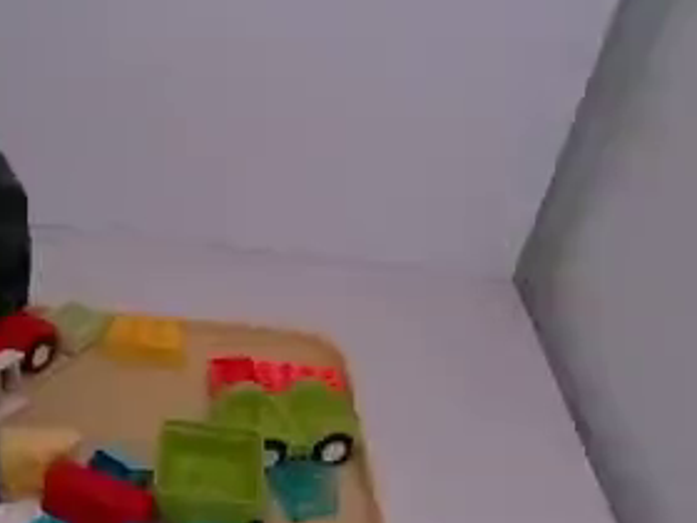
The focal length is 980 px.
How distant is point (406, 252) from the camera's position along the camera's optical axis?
890 millimetres

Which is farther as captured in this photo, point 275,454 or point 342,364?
point 342,364

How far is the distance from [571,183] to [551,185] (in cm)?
1.6

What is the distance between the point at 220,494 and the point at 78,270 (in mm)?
295

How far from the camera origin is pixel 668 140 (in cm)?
74.4

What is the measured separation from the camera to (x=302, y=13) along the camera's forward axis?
2.509 feet

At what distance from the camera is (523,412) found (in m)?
0.758

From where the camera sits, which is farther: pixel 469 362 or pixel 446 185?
pixel 446 185

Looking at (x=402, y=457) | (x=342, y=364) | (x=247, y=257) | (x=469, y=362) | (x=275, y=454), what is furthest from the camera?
(x=247, y=257)

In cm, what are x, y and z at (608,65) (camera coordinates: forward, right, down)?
(85.2, 20.6, -15.5)

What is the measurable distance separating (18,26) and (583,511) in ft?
1.778

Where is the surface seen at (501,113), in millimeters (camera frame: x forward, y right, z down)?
(831, 119, -117)

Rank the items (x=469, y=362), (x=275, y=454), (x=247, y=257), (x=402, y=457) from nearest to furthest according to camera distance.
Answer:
1. (x=275, y=454)
2. (x=402, y=457)
3. (x=469, y=362)
4. (x=247, y=257)

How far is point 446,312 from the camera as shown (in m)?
0.853

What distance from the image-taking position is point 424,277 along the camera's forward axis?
2.932 feet

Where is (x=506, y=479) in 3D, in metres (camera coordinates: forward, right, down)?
(0.688, 0.108, 0.151)

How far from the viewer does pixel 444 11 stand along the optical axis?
78.0 cm

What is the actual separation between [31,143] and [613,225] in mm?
467

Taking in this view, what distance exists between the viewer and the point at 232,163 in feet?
2.698

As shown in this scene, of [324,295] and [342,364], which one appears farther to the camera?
[324,295]

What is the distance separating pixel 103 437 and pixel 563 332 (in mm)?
413

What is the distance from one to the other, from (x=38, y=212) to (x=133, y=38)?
0.574 feet

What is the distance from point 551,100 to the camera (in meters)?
0.832
